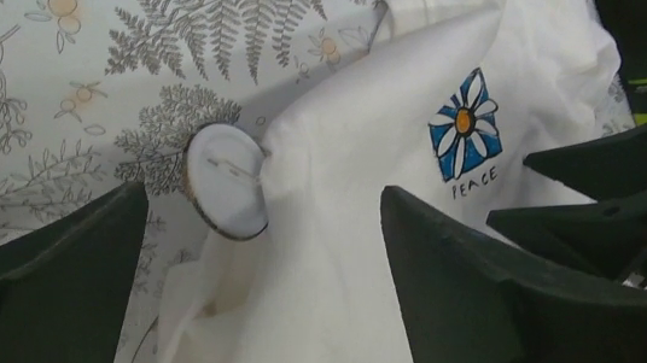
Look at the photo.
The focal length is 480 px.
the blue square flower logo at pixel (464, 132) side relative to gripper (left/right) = right
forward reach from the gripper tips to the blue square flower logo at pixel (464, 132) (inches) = 5.8
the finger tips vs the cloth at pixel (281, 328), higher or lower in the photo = higher
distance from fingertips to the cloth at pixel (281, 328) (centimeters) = 6.9
